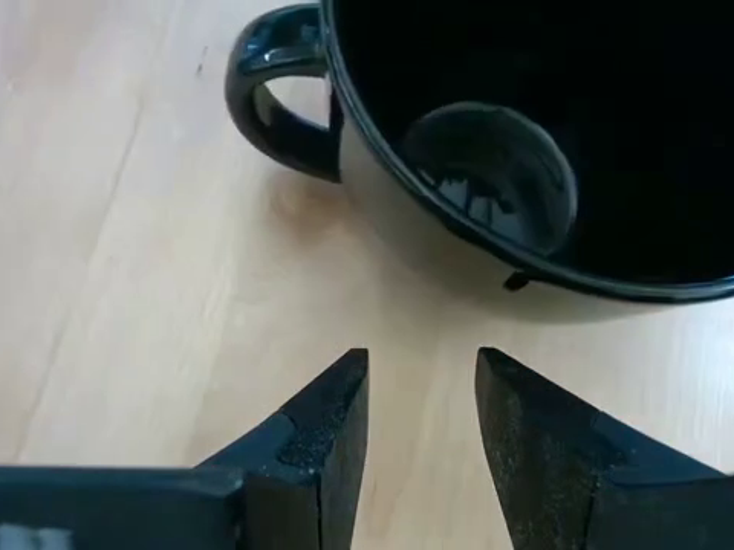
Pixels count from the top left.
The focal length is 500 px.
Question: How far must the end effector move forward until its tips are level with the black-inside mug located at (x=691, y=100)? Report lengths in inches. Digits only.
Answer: 2

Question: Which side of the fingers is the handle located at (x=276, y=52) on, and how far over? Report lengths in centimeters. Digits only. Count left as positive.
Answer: +3

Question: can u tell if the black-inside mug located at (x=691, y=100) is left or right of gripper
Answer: right

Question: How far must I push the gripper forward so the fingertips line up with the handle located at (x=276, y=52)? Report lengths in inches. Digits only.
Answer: 1

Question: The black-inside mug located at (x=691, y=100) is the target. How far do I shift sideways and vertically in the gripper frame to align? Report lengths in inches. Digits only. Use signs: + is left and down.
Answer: [-3, -2]

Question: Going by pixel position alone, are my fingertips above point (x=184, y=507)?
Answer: yes

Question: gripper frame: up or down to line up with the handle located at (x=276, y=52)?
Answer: up

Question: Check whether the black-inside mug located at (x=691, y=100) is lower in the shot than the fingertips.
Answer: no

